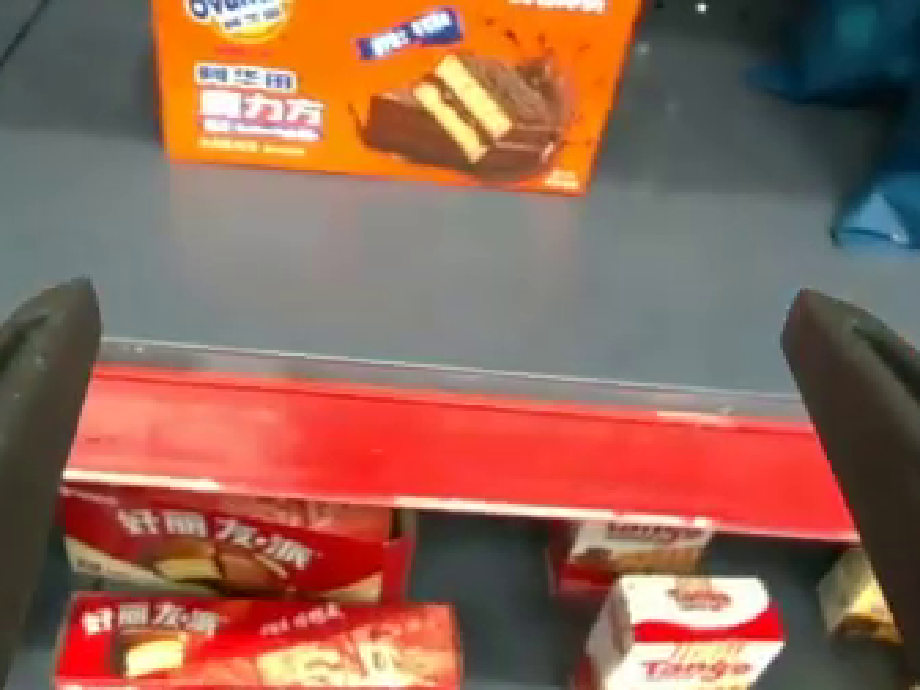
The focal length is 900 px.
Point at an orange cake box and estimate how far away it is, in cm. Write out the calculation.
Position in the image: (198, 680)
Edges: (55, 676), (458, 684)
Size in the image = sqrt((458 - 55)**2 + (684 - 676)**2) = 403 px
Actual size ~ 23.3 cm
Depth = focal length * actual size / size in the image = 900 * 23.3 / 403 = 52.0 cm
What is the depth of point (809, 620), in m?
0.698
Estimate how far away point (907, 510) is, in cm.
9.5
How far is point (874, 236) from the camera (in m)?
0.364
